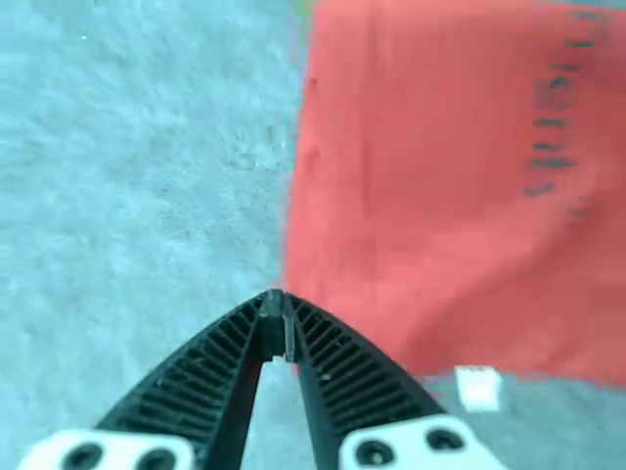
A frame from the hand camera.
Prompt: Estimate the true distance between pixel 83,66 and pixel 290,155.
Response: approx 83 mm

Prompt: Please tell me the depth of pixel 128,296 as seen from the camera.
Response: Maybe 192 mm.

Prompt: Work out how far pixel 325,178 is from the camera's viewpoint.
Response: The depth is 173 mm.

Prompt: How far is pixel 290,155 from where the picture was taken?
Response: That's 171 mm.

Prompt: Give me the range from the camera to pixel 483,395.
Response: Looks like 202 mm.

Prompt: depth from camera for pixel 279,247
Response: Maybe 183 mm.

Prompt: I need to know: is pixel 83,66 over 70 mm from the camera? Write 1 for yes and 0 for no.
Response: 1

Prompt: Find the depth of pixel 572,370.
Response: Looks like 196 mm.

